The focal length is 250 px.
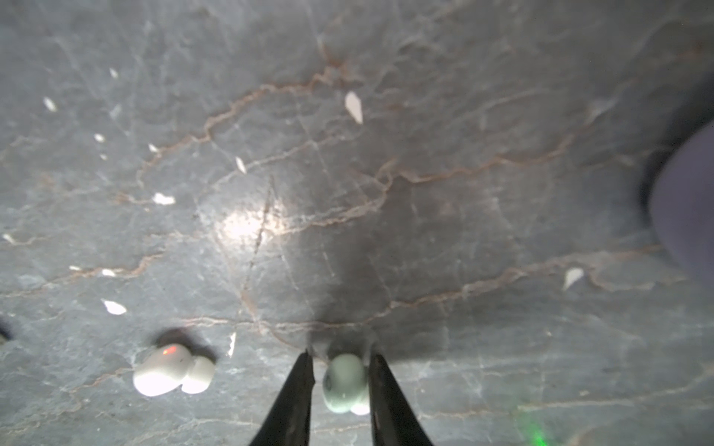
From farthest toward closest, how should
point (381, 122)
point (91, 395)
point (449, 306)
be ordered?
1. point (91, 395)
2. point (449, 306)
3. point (381, 122)

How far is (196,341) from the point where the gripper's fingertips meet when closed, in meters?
0.059

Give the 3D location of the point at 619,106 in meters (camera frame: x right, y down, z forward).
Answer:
(0.060, -0.024, 0.054)

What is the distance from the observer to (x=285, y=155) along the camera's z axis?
64mm

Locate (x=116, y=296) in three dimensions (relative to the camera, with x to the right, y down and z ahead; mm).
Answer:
(-84, 25, 93)

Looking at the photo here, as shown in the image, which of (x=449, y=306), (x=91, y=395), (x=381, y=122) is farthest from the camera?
(x=91, y=395)

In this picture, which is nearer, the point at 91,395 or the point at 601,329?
the point at 601,329

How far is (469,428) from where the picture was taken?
11.7 cm

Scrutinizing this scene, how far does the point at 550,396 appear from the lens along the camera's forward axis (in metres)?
0.102

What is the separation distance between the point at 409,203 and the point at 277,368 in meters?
0.086

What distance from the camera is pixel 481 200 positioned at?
0.215ft

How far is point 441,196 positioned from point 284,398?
6.8 cm

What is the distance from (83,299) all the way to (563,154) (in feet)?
0.527

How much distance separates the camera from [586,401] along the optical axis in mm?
102

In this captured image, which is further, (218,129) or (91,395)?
(91,395)

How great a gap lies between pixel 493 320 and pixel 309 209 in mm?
70

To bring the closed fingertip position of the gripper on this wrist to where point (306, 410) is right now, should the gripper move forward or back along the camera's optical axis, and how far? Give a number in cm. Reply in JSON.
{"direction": "back", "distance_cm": 2.1}

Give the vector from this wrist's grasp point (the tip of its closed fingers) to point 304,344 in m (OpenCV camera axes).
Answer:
(-0.013, -0.007, 0.003)

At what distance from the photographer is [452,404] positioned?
10.9 cm

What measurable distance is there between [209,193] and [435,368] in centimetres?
10.0

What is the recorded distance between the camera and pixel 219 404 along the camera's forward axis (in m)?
0.123

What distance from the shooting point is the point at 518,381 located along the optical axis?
9.9 cm

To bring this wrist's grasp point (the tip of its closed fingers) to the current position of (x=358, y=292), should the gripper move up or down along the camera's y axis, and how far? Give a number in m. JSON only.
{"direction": "up", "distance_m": 0.029}

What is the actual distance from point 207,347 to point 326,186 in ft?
0.277

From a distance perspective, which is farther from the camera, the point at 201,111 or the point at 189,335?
the point at 189,335

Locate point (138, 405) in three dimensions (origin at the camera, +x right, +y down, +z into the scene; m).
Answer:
(-0.106, 0.089, 0.130)

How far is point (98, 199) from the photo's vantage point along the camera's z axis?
7.4 centimetres
